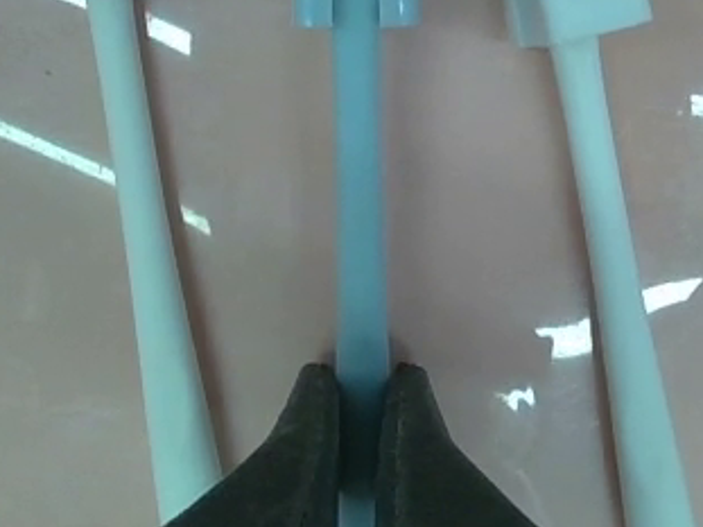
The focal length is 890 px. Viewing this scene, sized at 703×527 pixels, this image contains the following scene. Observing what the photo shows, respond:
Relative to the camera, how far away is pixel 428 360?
14.7cm

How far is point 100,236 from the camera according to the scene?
142 mm

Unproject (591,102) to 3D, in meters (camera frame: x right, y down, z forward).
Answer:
(0.034, -0.023, 0.125)

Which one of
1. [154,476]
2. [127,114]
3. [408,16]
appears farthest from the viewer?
[154,476]

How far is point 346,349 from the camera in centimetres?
13.6

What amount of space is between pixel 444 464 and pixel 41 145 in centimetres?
8.1

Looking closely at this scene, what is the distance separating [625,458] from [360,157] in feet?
0.226

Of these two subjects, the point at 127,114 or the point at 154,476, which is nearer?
the point at 127,114

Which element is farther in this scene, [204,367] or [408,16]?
[204,367]

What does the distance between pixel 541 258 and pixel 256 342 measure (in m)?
0.048

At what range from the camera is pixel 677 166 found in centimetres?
13.4

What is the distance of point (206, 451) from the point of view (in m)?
0.150

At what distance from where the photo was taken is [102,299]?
0.146 metres

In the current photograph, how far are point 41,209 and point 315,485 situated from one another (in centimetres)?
7.2

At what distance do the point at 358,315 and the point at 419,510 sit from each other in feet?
0.169

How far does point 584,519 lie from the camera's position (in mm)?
156

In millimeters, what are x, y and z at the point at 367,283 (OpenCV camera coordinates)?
(2, 3, 131)

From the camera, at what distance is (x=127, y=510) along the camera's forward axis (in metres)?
0.159

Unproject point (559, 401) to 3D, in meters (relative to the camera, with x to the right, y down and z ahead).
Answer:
(0.035, 0.024, 0.149)

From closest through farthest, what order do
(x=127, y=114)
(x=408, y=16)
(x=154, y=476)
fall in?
1. (x=408, y=16)
2. (x=127, y=114)
3. (x=154, y=476)

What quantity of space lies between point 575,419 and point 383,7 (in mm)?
79

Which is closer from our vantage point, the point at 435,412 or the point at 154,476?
the point at 435,412

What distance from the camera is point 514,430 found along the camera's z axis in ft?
0.496
